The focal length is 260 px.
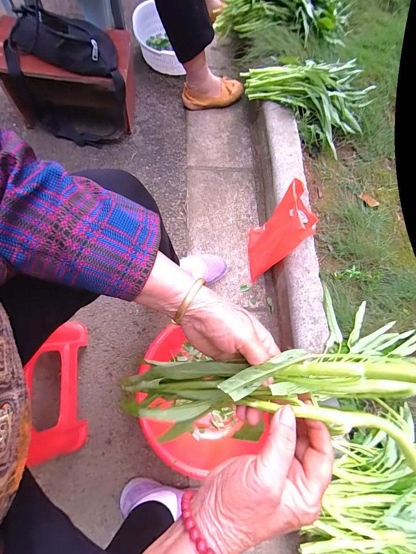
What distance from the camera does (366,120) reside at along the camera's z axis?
0.921 meters

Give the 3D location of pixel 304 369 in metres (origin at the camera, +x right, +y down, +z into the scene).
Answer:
(0.090, 0.087, 0.243)

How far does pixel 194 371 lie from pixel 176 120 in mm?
986

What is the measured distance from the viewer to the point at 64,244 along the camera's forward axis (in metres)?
0.233

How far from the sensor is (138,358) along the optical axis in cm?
69.9

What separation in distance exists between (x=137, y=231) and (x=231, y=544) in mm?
268

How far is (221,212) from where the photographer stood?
34.23 inches

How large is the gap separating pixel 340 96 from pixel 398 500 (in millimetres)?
1064

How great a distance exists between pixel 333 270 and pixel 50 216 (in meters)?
0.735

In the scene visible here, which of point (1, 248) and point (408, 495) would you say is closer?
point (1, 248)

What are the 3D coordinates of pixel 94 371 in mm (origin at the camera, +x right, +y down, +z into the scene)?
(-298, 248, 682)

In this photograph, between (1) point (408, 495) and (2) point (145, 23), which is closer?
(1) point (408, 495)

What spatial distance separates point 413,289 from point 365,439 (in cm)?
43.4

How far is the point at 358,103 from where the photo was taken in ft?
3.016

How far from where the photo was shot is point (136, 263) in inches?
10.02

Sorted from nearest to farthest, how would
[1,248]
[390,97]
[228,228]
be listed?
[1,248] → [228,228] → [390,97]

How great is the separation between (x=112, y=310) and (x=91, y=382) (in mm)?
191

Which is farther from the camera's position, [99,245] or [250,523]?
[99,245]

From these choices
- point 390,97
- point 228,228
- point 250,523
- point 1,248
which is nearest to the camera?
point 250,523

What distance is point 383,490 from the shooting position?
0.495 metres

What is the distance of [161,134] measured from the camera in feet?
3.108

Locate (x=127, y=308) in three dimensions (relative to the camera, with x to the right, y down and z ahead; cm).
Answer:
(-22.7, 8.8, 73.7)

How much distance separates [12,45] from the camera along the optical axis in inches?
25.58
